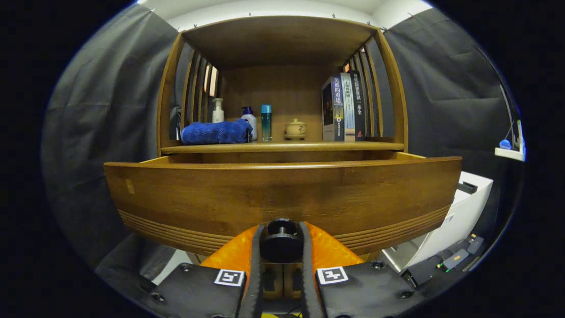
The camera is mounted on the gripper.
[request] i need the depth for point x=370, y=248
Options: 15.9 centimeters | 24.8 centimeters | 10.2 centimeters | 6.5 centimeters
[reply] 15.9 centimeters
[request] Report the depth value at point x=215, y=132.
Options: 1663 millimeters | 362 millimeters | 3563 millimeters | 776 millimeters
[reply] 362 millimeters
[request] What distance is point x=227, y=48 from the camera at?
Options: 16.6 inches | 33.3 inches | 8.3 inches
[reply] 16.6 inches
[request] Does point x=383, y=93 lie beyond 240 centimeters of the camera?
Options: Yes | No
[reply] No
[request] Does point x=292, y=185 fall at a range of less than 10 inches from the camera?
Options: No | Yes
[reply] Yes
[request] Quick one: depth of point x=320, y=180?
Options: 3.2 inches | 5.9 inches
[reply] 5.9 inches
